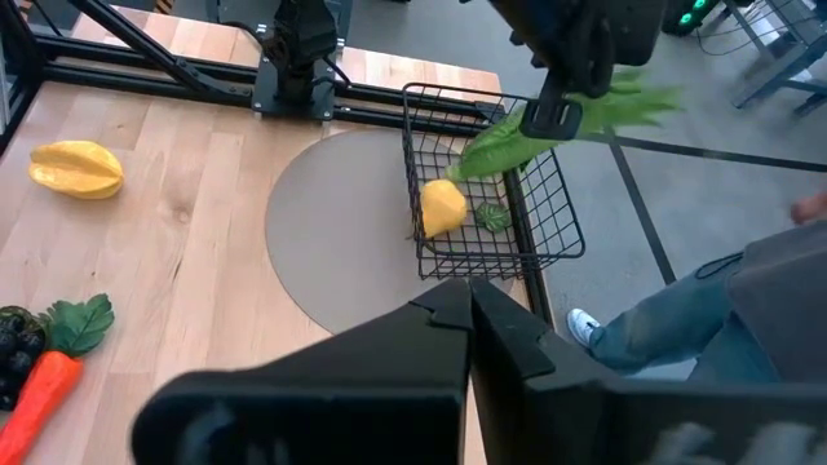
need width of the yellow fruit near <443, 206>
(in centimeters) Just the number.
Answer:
6.5
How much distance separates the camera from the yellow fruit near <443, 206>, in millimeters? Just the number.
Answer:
590
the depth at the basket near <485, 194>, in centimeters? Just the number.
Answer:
70.7
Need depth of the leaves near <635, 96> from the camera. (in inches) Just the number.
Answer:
16.2
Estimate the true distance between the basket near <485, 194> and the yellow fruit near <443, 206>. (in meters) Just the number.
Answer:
0.144
